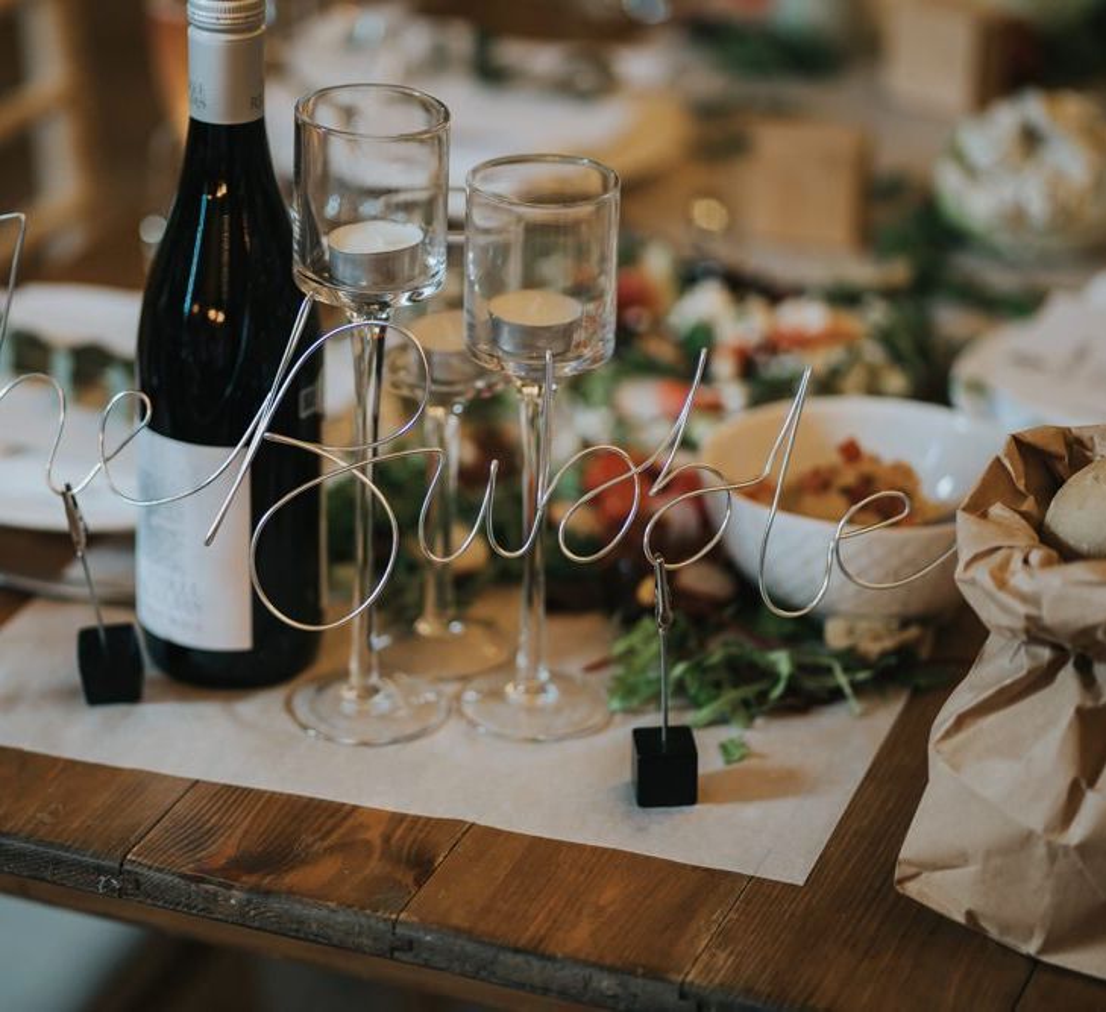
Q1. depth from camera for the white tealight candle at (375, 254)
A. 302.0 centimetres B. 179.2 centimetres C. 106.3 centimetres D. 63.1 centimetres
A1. C

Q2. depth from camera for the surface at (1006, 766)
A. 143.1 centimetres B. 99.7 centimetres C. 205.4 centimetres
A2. B

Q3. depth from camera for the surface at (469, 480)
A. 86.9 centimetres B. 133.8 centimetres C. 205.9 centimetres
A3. B

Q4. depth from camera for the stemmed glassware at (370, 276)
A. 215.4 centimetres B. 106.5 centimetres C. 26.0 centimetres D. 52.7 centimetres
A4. B

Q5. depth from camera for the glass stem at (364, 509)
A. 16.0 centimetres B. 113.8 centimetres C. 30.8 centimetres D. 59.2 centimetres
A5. B

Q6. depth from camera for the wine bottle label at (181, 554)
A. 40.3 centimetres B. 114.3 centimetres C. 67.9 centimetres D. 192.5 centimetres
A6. B

